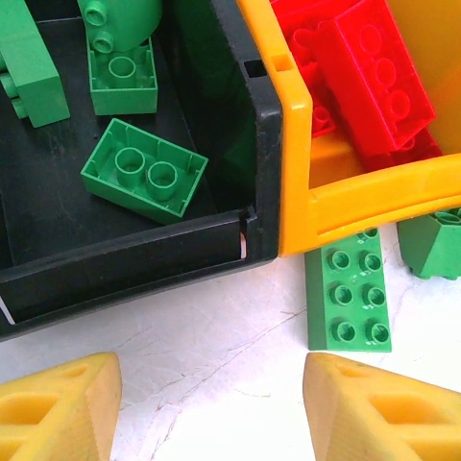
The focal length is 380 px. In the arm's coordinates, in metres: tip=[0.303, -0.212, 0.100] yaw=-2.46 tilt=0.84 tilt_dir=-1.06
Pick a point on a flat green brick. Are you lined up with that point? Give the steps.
Flat green brick: pixel (349, 293)
Where the gripper would land if lowered vertically: (177, 376)
Gap right in the image: about 0.074 m
Gap up in the image: about 0.034 m
Image right, in the arm's axes = (cos(yaw), sin(yaw)) = (cos(-2.46), sin(-2.46)) = (-0.777, -0.630)
Image up, in the arm's axes = (-sin(yaw), cos(yaw)) = (0.630, -0.777)
Move = gap right * image right + gap up * image up = 0.074 * (-0.777, -0.630) + 0.034 * (0.630, -0.777) = (-0.036, -0.073) m
Goal = tip + move = (0.303, -0.212) + (-0.036, -0.073) = (0.267, -0.285) m
Length of the move = sqrt((-0.036)^2 + (-0.073)^2) = 0.081 m
Lined up (within 0.02 m)? 0.081 >= 0.02, so no
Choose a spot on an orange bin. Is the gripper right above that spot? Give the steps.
Orange bin: pixel (388, 187)
Where the gripper would land if lowered vertically: (177, 376)
Gap right in the image: about 0.085 m
Gap up in the image: about 0.076 m
Image right, in the arm's axes = (cos(yaw), sin(yaw)) = (cos(-2.46), sin(-2.46)) = (-0.777, -0.630)
Image up, in the arm's axes = (-sin(yaw), cos(yaw)) = (0.630, -0.777)
Move = gap right * image right + gap up * image up = 0.085 * (-0.777, -0.630) + 0.076 * (0.630, -0.777) = (-0.018, -0.113) m
Goal = tip + move = (0.303, -0.212) + (-0.018, -0.113) = (0.285, -0.325) m
Length of the move = sqrt((-0.018)^2 + (-0.113)^2) = 0.114 m
Lined up (within 0.02 m)? 0.114 >= 0.02, so no
